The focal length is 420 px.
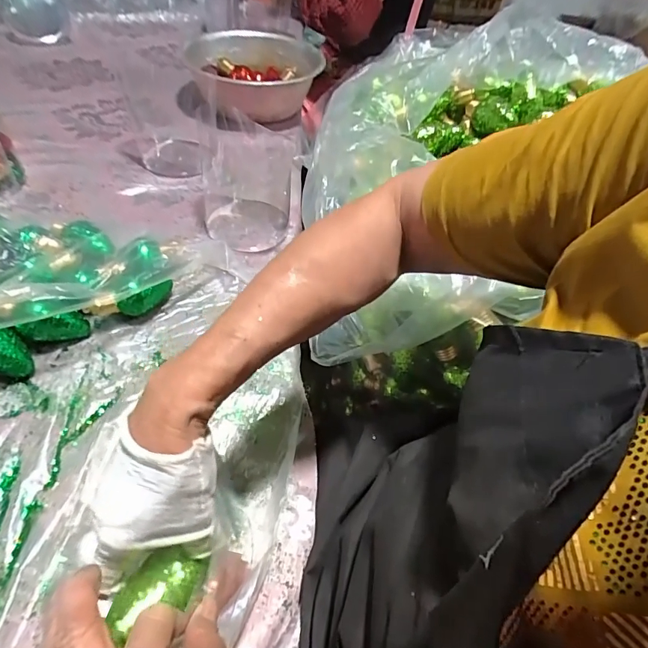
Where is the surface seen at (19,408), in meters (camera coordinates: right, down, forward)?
(-0.310, 0.087, 0.430)

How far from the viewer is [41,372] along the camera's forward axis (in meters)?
0.460

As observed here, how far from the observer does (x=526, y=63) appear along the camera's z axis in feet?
1.950

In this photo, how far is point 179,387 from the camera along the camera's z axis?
0.239m

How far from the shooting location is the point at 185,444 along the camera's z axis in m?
0.237

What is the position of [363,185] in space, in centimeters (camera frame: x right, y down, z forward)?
(4.9, -17.1, 52.0)

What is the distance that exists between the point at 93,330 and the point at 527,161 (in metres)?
0.480

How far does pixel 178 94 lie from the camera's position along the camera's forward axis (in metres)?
0.869

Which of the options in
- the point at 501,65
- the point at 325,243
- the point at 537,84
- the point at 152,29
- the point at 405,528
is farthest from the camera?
the point at 152,29

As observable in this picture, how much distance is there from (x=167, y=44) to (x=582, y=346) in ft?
4.262

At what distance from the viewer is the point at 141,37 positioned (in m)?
1.126

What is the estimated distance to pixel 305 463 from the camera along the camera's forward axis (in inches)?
16.60

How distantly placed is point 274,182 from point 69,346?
39.7cm

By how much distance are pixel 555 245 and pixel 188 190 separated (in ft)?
2.036

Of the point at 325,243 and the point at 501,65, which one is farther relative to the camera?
the point at 501,65

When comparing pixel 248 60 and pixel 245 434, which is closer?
pixel 245 434

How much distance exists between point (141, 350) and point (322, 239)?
1.017ft

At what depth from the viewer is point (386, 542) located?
0.811 feet

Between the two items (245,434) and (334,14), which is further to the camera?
(334,14)

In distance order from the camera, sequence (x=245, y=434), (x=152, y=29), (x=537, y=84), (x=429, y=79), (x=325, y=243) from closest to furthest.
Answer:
1. (x=325, y=243)
2. (x=245, y=434)
3. (x=429, y=79)
4. (x=537, y=84)
5. (x=152, y=29)

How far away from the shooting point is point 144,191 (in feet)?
2.252

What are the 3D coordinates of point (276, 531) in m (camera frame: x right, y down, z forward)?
(-0.042, 0.183, 0.370)

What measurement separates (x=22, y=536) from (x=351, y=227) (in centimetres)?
37.5
